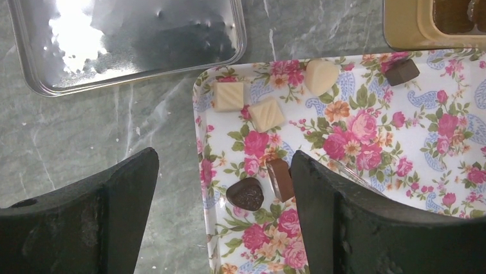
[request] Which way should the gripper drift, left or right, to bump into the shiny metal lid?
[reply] left
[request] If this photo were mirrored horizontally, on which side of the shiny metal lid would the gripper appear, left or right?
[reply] left
